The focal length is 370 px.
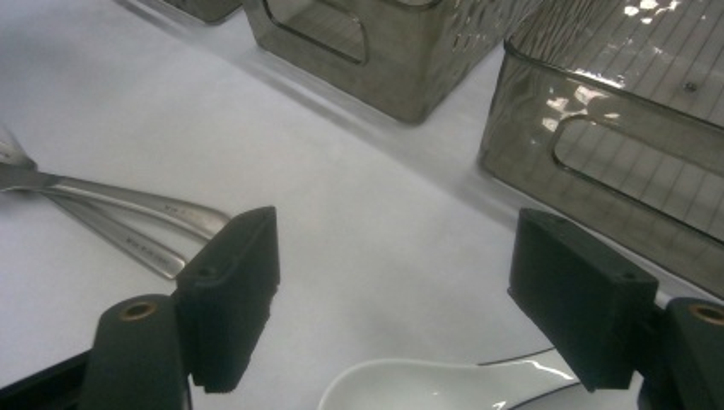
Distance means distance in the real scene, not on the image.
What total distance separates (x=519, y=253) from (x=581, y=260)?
0.069 ft

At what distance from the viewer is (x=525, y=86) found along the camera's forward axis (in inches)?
5.90

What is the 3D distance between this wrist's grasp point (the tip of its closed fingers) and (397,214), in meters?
0.085

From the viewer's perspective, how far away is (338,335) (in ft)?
0.546

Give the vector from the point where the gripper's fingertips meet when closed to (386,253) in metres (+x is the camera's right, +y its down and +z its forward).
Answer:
(0.004, 0.015, 0.073)

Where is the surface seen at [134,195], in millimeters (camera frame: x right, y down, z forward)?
(-130, -6, 212)

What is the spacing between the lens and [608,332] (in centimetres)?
6.8

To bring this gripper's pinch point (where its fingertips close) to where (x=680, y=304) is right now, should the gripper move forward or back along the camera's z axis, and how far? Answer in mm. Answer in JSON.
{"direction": "back", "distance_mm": 49}

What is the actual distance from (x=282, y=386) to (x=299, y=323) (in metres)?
0.027

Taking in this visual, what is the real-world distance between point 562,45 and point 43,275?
32.4cm

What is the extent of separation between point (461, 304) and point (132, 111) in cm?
24.5

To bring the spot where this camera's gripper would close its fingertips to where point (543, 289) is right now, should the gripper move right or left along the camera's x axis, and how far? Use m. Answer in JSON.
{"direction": "right", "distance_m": 0.033}

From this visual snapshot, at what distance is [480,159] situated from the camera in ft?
0.666

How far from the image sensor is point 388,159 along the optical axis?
21.6 cm

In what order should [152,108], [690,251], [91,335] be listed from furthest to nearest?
[152,108]
[91,335]
[690,251]

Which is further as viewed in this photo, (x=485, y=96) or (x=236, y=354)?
(x=485, y=96)

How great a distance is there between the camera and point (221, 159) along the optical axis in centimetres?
22.4

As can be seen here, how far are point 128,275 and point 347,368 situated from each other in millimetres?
121

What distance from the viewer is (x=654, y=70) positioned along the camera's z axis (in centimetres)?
23.8

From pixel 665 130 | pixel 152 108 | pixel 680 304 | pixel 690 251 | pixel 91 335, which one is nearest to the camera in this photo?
pixel 680 304

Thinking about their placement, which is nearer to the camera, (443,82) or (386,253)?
(386,253)

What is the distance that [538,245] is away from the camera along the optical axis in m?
0.087

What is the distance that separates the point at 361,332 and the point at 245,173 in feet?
0.374

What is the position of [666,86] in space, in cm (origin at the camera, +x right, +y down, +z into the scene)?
(19.2, -7.5, 23.1)

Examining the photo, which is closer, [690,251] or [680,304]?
[680,304]

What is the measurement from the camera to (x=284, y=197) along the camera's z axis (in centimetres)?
20.7

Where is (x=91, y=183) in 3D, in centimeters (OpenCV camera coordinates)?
(-15.7, -1.3, 21.5)
